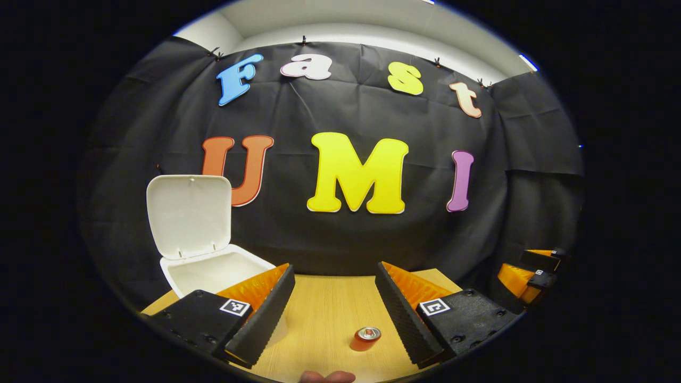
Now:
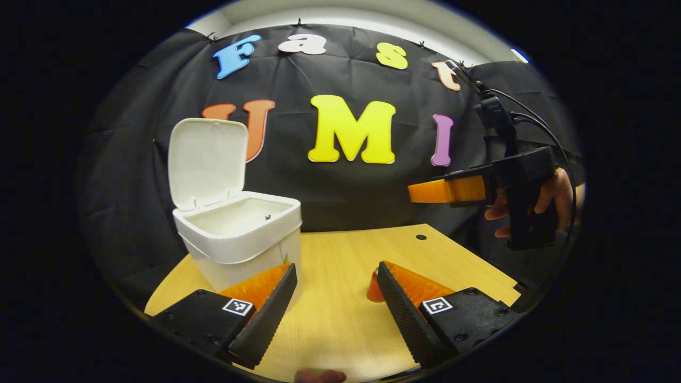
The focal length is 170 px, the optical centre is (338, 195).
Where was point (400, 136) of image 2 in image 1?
[412, 180]
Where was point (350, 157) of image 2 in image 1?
[353, 207]
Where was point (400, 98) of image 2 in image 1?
[415, 132]
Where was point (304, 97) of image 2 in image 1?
[305, 134]
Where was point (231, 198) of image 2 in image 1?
[216, 250]
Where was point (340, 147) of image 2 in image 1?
[342, 196]
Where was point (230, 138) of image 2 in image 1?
[212, 193]
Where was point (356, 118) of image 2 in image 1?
[362, 161]
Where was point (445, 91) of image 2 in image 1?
[465, 119]
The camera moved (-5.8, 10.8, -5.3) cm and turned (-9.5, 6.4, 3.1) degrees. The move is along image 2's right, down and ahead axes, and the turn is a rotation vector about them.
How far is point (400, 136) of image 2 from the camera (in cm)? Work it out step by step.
Match in image 1: (412, 180)
Lens distortion: too large to triangulate
Depth by eye ≈ 65.5 cm
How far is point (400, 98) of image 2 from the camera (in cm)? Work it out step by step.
Match in image 1: (415, 132)
Lens distortion: too large to triangulate
Depth by eye ≈ 61.8 cm
